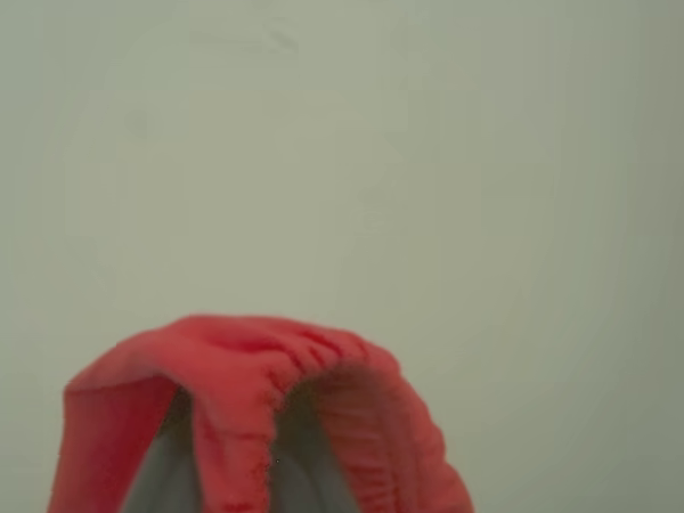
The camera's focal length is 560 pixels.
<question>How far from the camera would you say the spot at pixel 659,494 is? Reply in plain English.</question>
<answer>65.7 cm, roughly.</answer>
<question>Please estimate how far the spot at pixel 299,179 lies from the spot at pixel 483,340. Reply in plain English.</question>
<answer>Around 23.0 cm.</answer>
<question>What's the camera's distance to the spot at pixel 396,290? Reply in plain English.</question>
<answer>Estimated at 48.2 cm.</answer>
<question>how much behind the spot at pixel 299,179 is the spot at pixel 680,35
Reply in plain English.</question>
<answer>8.2 cm more distance.</answer>
